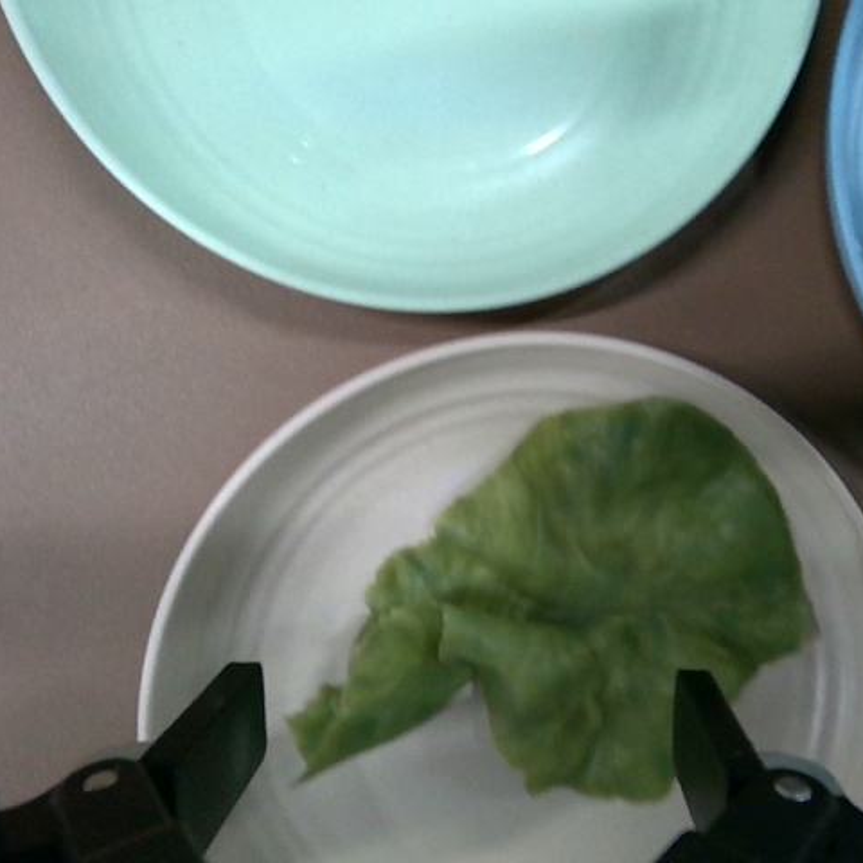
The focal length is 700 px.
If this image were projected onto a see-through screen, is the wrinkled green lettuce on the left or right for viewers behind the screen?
left
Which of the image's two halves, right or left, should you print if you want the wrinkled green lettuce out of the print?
left
